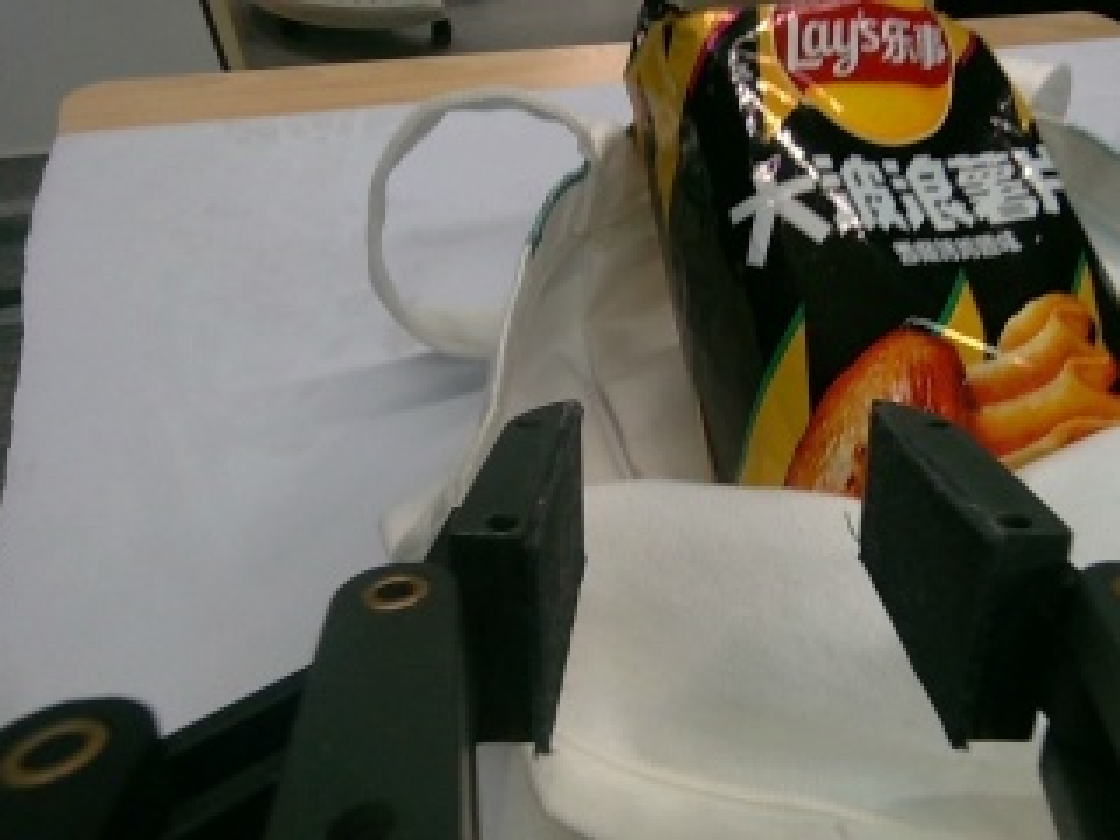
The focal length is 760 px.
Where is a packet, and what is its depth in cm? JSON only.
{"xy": [887, 274], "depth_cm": 18.4}
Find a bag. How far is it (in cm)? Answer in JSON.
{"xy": [747, 726], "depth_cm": 15.2}
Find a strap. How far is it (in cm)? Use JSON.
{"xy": [439, 323], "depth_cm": 26.7}
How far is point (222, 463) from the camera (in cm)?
23.5
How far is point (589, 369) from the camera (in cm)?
27.0
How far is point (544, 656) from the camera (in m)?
0.07
